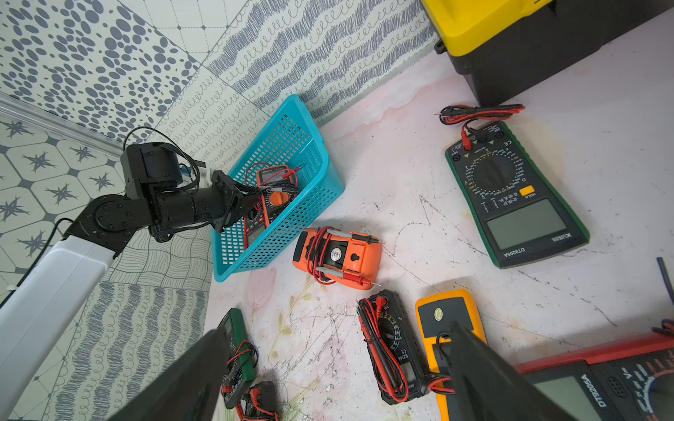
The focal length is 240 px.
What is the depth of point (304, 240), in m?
0.451
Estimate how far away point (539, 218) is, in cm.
25.7
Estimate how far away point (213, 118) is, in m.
0.610
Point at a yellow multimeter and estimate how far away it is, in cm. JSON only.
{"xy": [445, 307], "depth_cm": 28.0}
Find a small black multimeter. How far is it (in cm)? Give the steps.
Pixel: (530, 227)
Edge pixels: (485, 126), (545, 258)
Span in the image = sqrt((545 - 485)^2 + (258 - 126)^2) = 145 px
Actual span: about 17.0 cm
Depth = focal length * actual span / span in the image = 240 * 17.0 / 145 = 28.1 cm
